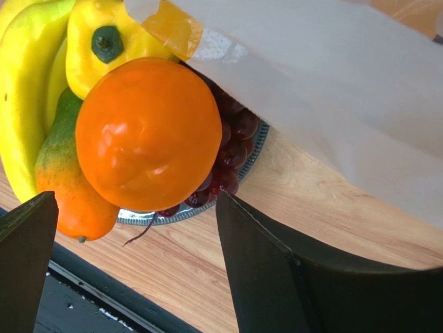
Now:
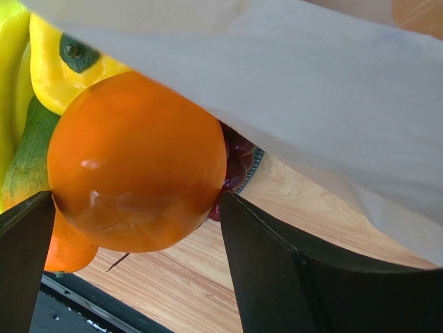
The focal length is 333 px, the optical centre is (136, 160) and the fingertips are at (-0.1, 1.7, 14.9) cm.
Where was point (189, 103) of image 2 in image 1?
[187, 73]
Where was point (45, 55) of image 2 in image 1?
[79, 48]
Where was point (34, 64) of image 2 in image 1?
[69, 57]
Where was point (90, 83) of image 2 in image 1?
[112, 68]
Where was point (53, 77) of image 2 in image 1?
[84, 67]
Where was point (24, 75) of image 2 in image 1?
[57, 72]
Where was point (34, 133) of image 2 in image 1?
[64, 119]
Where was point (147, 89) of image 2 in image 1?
[156, 67]
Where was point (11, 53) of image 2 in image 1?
[48, 53]
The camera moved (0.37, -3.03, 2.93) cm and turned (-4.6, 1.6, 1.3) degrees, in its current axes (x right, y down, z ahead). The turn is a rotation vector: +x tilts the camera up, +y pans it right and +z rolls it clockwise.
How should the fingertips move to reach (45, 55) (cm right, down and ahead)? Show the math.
Match in image 1: (79, 48)
Lens distortion: small
With the camera's turn undone = (79, 48) rotated by (4.6, -1.6, -1.3) degrees = (65, 18)
Shift in y = 18 - 55 = -37 px
Pixels from centre = 18 - 160 = -142 px
Depth = (focal length * move down - pixels from centre * move ahead) / shift = (333 * (-3.03) - (-142) * 2.93) / (-37) = (-1008.99 - (-416.06)) / (-37) = -592.93 / (-37) = 16.0 cm
Right of the camera = (x - centre x) * depth / focal length = (45 - 136) * 16.0 / 333 = -4.4 cm
Down from the camera = (y - centre y) * depth / focal length = (55 - 160) * 16.0 / 333 = -5.0 cm
Offset = (right, down, depth) - fingertips = (-4.4, -5.0, 16.0) - (-0.1, 1.7, 14.9) = (-4.3, -6.7, 1.1) cm
Would the fingertips close on that exact spot? no
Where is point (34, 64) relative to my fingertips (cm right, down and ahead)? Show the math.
Match in image 1: (69, 57)
Lens distortion: small
With the camera's turn undone = (69, 57) rotated by (4.6, -1.6, -1.3) degrees = (54, 28)
Shift in y = 28 - 64 = -36 px
Pixels from centre = 28 - 160 = -132 px
Depth = (focal length * move down - pixels from centre * move ahead) / shift = (333 * (-3.03) - (-132) * 2.93) / (-36) = (-1008.99 - (-386.76)) / (-36) = -622.23 / (-36) = 17.3 cm
Right of the camera = (x - centre x) * depth / focal length = (34 - 136) * 17.3 / 333 = -5.3 cm
Down from the camera = (y - centre y) * depth / focal length = (64 - 160) * 17.3 / 333 = -5.0 cm
Offset = (right, down, depth) - fingertips = (-5.3, -5.0, 17.3) - (-0.1, 1.7, 14.9) = (-5.2, -6.7, 2.4) cm
Would the fingertips close on that exact spot? no
